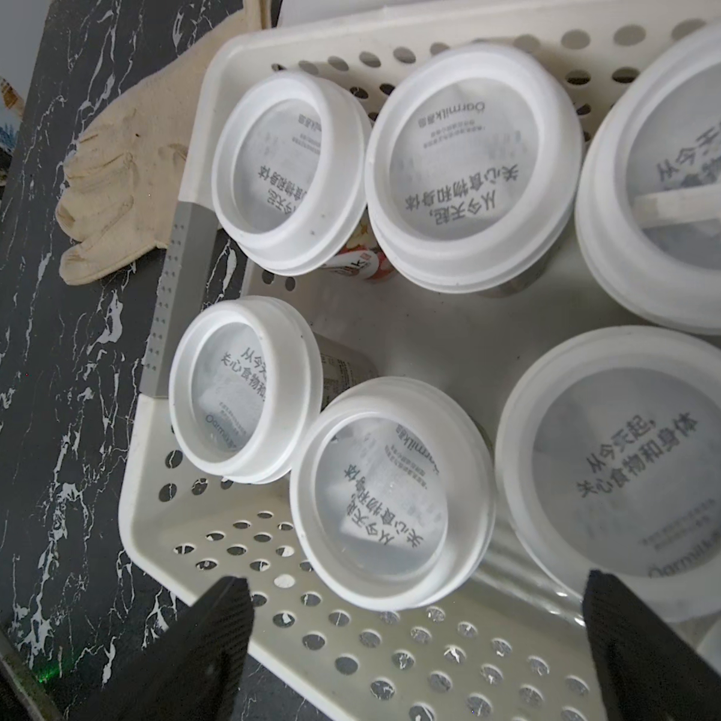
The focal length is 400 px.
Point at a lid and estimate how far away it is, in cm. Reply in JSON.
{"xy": [477, 136], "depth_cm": 13.0}
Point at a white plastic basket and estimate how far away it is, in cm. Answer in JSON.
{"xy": [501, 659], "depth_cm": 16.4}
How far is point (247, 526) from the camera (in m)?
0.194
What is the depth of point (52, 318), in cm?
36.4
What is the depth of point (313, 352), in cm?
15.2
